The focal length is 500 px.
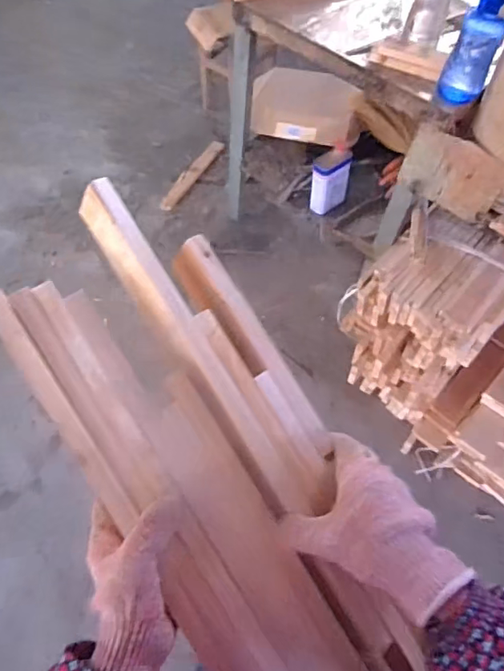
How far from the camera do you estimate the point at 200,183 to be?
6.422 ft

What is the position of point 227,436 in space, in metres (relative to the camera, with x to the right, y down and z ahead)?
(-0.022, 0.087, 0.426)

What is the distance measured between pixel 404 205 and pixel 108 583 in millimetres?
1183

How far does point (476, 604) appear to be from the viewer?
35.8 centimetres

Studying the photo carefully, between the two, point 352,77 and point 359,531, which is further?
point 352,77

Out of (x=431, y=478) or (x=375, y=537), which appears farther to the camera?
(x=431, y=478)

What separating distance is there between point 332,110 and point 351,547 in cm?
149.0

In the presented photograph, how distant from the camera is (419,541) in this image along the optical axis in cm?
38.6

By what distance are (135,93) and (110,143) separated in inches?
15.13

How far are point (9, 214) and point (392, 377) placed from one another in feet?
4.885

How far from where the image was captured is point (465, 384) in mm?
1301

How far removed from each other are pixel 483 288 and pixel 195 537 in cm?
105.0

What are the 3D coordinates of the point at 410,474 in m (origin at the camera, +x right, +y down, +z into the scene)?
(0.456, 0.403, 1.469)

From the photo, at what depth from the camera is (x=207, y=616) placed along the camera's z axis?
0.393m

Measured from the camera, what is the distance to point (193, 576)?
1.300 feet

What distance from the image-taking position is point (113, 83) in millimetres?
2241

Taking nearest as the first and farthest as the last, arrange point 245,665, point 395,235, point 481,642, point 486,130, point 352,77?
point 481,642
point 245,665
point 486,130
point 352,77
point 395,235

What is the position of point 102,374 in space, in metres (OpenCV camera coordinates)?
(-0.127, 0.033, 0.416)

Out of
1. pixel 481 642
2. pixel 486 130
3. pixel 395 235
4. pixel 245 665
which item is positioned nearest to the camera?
pixel 481 642

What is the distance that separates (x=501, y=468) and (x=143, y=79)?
6.987ft

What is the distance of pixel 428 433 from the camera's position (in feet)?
4.396

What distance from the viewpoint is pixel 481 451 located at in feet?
4.078

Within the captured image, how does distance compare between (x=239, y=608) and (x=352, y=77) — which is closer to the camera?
(x=239, y=608)
